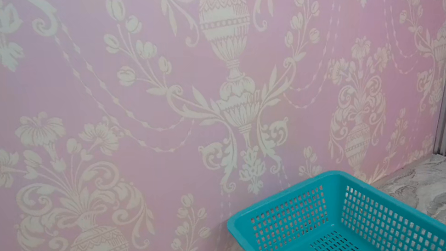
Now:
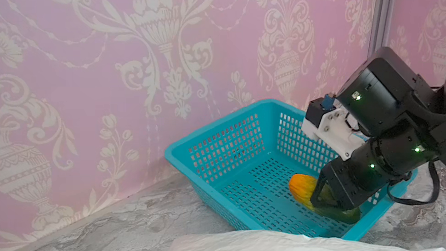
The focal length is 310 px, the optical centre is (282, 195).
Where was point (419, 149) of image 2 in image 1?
moved
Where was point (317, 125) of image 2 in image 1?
moved
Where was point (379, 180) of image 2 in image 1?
moved
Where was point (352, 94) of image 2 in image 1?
moved
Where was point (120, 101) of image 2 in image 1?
[198, 181]
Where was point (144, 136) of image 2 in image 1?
[217, 213]
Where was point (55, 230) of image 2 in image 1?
out of view
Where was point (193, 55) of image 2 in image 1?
[269, 134]
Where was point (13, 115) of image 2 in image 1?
[102, 199]
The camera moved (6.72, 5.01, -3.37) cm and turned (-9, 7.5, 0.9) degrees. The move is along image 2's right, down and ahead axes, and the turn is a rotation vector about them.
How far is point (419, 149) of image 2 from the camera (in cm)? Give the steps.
Same point in image 1: it moved, so can't triangulate
Estimated depth ≈ 33.2 cm
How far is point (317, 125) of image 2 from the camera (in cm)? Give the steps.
Same point in image 1: it moved, so can't triangulate
Estimated depth ≈ 43.3 cm
